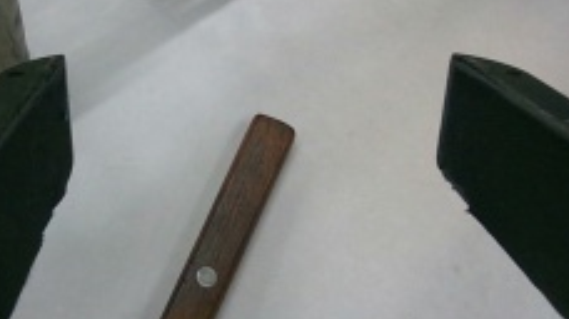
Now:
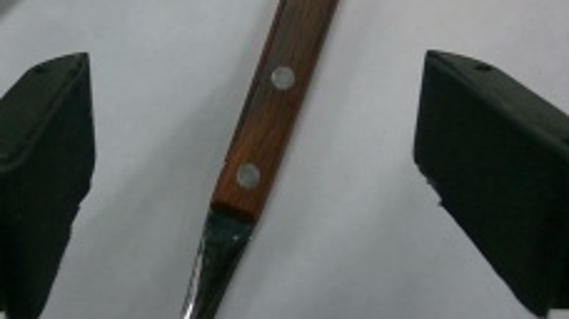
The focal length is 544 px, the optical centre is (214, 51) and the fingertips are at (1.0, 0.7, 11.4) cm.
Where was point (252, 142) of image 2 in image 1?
out of view
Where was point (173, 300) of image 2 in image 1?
out of view
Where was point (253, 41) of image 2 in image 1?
[183, 243]
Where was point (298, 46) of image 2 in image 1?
[223, 249]
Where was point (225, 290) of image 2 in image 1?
out of view
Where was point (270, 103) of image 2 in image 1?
[193, 299]
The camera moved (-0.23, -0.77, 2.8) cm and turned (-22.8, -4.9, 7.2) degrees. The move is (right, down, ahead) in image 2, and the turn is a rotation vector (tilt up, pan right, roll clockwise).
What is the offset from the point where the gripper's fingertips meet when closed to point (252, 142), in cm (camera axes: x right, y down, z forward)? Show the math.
In image 1: out of view, so can't triangulate
Estimated depth ≈ 13.8 cm
Right of the camera = (x - centre x) * depth / focal length = (252 - 214) * 13.8 / 544 = 1.0 cm
Down from the camera = (y - centre y) * depth / focal length = (142 - 51) * 13.8 / 544 = 2.3 cm
From the fingertips = (right, down, depth) - fingertips = (1.0, 2.3, 13.8) - (1.0, 0.7, 11.4) = (0.0, 1.6, 2.4) cm
Between the fingers? no
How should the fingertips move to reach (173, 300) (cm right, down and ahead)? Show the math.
In image 1: out of view, so can't triangulate
Estimated depth ≈ 13.7 cm
Right of the camera = (x - centre x) * depth / focal length = (173 - 214) * 13.7 / 544 = -1.0 cm
Down from the camera = (y - centre y) * depth / focal length = (300 - 51) * 13.7 / 544 = 6.3 cm
From the fingertips = (right, down, depth) - fingertips = (-1.0, 6.3, 13.7) - (1.0, 0.7, 11.4) = (-2.0, 5.6, 2.3) cm
Between the fingers? no
